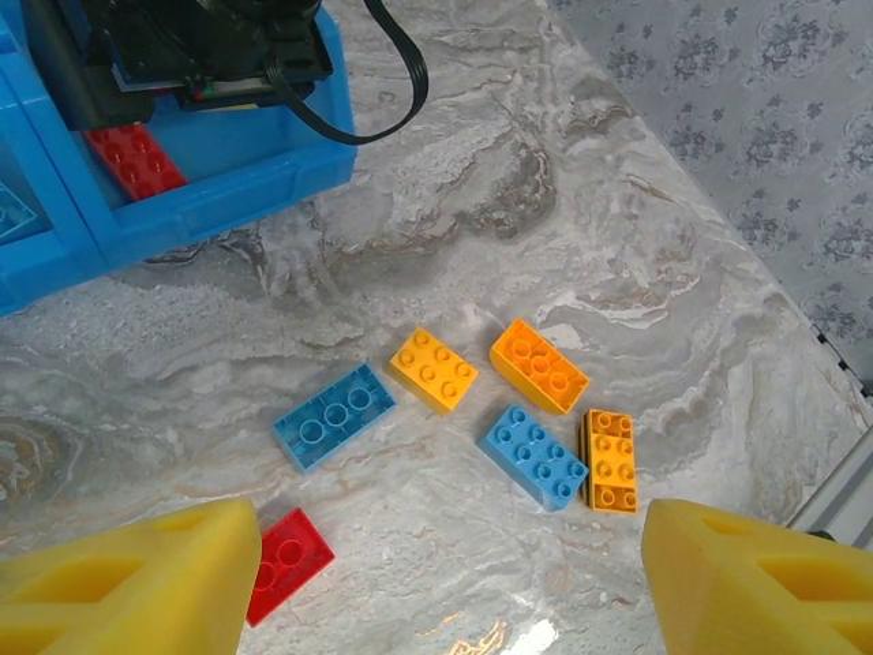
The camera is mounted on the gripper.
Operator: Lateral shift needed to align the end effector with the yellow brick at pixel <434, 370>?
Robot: Left: 0.009 meters.
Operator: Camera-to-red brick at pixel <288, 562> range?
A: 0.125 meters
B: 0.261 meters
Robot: B: 0.261 meters
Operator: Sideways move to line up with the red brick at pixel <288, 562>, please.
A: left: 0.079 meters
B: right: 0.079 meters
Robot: A: left: 0.079 meters
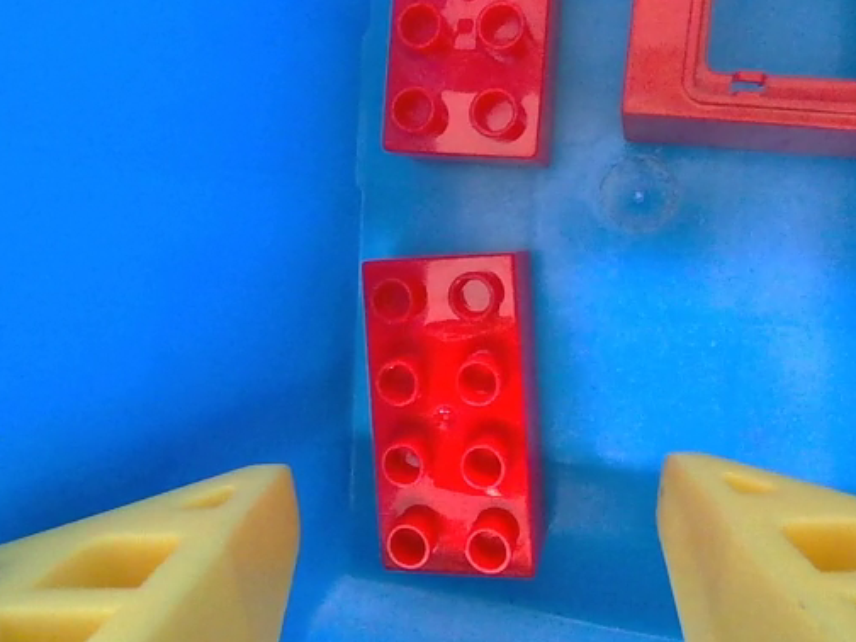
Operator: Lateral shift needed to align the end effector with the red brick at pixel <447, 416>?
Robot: Left: 0.005 meters.
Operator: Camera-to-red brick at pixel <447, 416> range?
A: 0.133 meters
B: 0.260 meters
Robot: A: 0.133 meters
